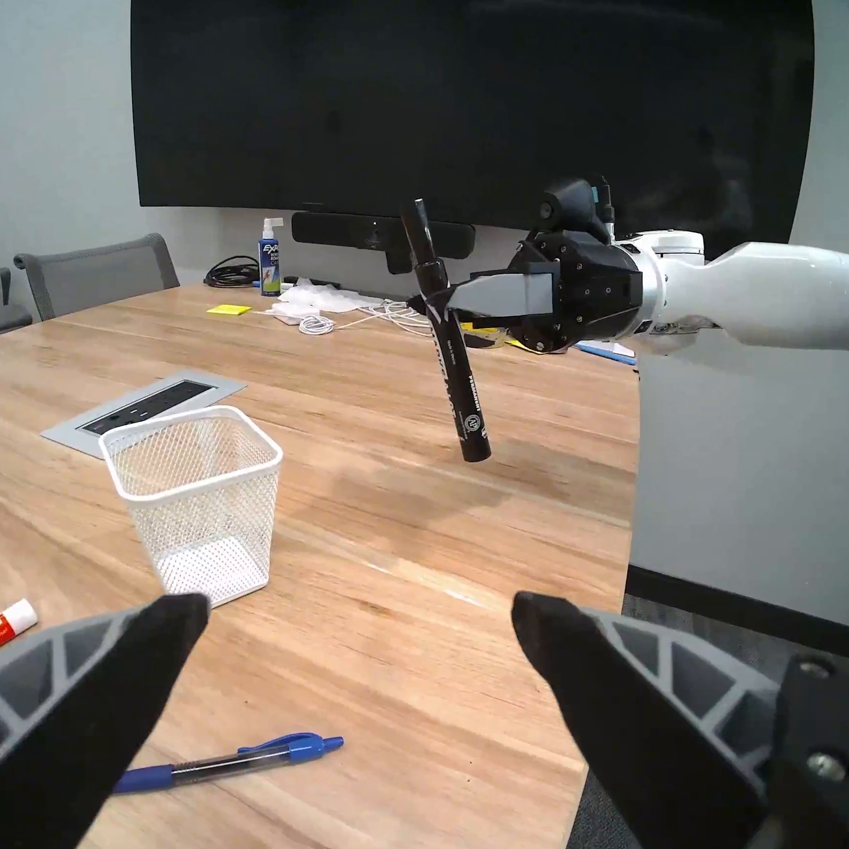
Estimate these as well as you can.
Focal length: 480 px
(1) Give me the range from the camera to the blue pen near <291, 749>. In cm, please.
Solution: 23.5
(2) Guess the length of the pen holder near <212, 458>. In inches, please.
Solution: 5.3
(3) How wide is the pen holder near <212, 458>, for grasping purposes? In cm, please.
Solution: 8.5
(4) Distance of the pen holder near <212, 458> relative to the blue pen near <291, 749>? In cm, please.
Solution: 21.0
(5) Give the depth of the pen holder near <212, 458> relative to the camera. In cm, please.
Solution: 35.6
